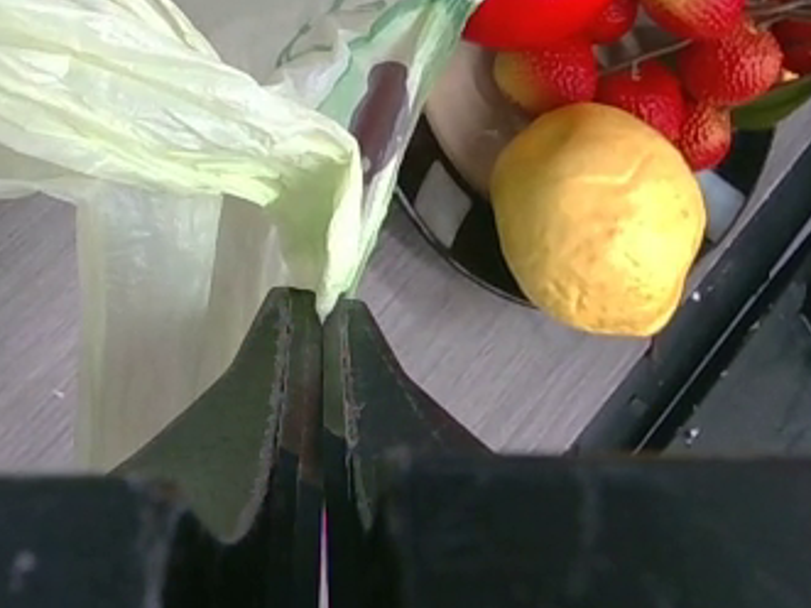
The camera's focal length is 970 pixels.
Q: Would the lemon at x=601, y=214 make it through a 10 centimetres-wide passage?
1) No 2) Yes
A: 2
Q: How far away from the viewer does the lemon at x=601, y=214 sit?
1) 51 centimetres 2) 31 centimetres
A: 2
